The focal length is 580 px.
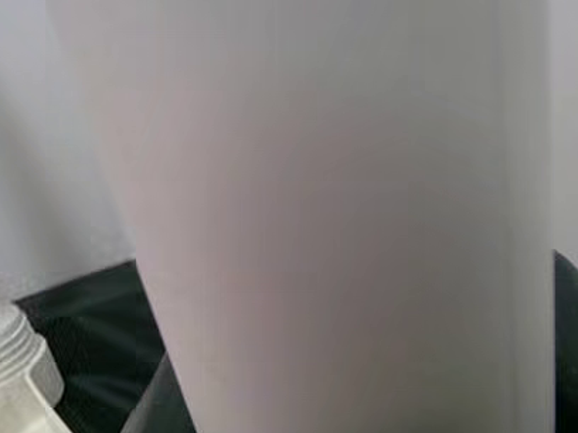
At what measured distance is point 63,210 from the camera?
439mm

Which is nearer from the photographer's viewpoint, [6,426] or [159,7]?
[159,7]

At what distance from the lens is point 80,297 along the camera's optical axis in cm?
42.6

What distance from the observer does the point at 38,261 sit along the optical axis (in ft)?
1.46

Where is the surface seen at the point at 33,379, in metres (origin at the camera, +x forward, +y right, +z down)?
(0.339, -0.149, 0.096)

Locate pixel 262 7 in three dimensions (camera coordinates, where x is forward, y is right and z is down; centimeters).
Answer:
(4.8, -0.2, -1.7)

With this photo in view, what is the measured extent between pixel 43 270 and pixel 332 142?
17.39 inches

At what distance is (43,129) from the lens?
421mm

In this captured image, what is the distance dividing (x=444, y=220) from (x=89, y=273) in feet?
1.45

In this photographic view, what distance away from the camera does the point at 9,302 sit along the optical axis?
348mm

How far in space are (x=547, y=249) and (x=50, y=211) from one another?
16.87 inches

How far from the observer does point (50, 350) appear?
36.7 cm

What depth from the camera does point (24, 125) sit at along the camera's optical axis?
0.42m

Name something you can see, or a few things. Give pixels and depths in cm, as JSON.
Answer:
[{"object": "white leg", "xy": [332, 235], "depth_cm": 5.3}]

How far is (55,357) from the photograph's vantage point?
0.36 m

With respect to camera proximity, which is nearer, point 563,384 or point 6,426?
point 563,384

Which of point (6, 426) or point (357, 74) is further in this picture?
point (6, 426)
